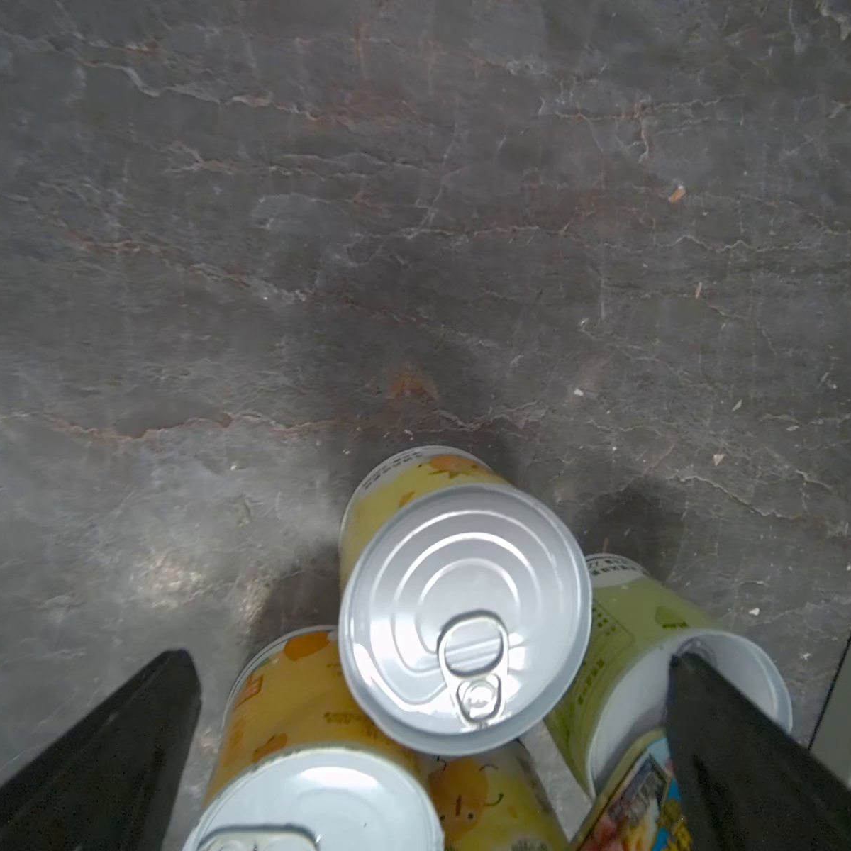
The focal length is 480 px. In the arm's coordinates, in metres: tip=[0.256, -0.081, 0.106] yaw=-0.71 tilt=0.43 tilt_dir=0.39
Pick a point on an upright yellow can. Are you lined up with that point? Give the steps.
Upright yellow can: at (464, 619)
Where the gripper would land: (391, 593)
Gap right in the image: about 0.021 m
Gap up in the image: about -0.009 m
Image right, in the arm's axes = (cos(yaw), sin(yaw)) = (cos(-0.71), sin(-0.71)) = (0.758, -0.652)
Image up, in the arm's axes = (-sin(yaw), cos(yaw)) = (0.652, 0.758)
Move = gap right * image right + gap up * image up = 0.021 * (0.758, -0.652) + (-0.009) * (0.652, 0.758) = (0.010, -0.021) m
New position = tip + move = (0.256, -0.081) + (0.010, -0.021) = (0.266, -0.102) m
Distance to move = sqrt(0.010^2 + (-0.021)^2) = 0.023 m
Lined up (within 0.02 m)? 0.023 >= 0.02, so no
